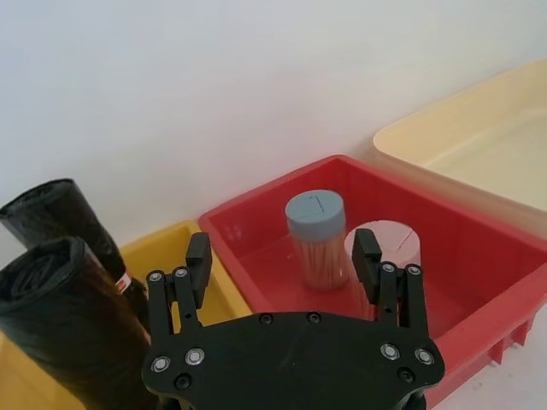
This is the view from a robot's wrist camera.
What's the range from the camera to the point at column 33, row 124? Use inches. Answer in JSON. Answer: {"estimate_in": 10.1}
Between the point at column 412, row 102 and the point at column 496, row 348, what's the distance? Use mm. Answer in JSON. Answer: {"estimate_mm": 322}
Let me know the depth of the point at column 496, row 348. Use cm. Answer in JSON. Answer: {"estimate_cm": 21.9}
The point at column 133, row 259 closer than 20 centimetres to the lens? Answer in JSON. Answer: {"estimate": false}
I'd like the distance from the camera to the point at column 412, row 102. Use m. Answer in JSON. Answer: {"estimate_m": 0.440}
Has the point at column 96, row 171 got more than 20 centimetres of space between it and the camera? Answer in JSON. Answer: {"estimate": true}
